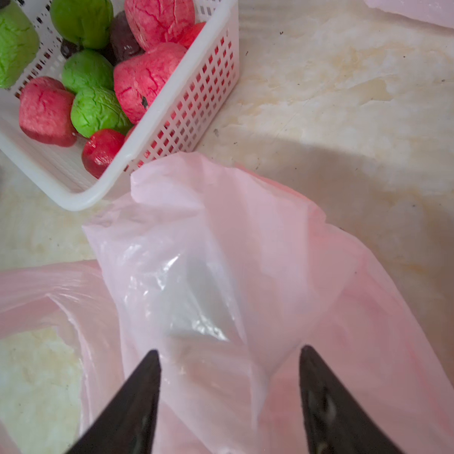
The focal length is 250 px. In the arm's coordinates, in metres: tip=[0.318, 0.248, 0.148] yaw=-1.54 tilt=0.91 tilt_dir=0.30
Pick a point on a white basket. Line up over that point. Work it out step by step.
White basket: at (96, 193)
Going straight down, the gripper lands at: (276, 355)
Gap right in the image ~ -0.118 m
Gap up in the image ~ 0.109 m
Image right, in the arm's axes = (cos(yaw), sin(yaw)) = (cos(-1.54), sin(-1.54)) = (0.031, -1.000)
Image up, in the arm's axes = (-sin(yaw), cos(yaw)) = (1.000, 0.031)
Move = gap right * image right + gap up * image up = -0.118 * (0.031, -1.000) + 0.109 * (1.000, 0.031) = (0.105, 0.121) m
New position = tip + move = (0.318, 0.248) + (0.105, 0.121) = (0.423, 0.369) m
Length of the move = sqrt(0.105**2 + 0.121**2) = 0.160 m
Lined up before the move (within 0.02 m)? 0.160 >= 0.02, so no
